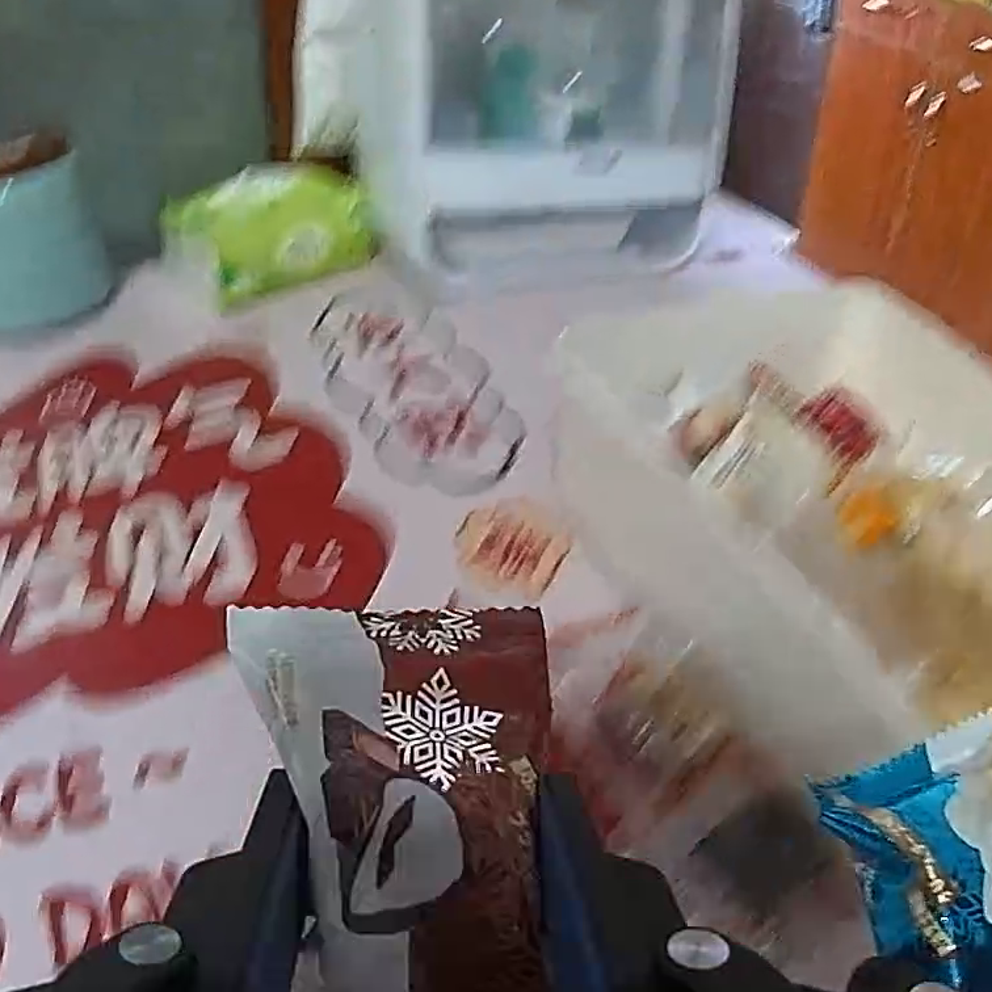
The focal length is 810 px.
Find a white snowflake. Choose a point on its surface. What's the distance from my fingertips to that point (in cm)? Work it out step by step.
Where the fingertips would meet: at (407, 803), depth ≈ 13.1 cm
White snowflake: at (448, 736), depth ≈ 11.6 cm
Ahead = object depth - fingertip depth = 11.6 - 13.1 = -1.5 cm
Right of the fingertips ≈ 0.6 cm
Down from the fingertips ≈ -1.4 cm
Straight-line distance = √(ahead² + right² + down²) = √((-1.5)² + 0.6² + (-1.4)²) = 2.1 cm
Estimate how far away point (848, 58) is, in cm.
151.5
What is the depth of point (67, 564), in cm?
36.9
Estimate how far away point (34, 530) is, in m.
0.387
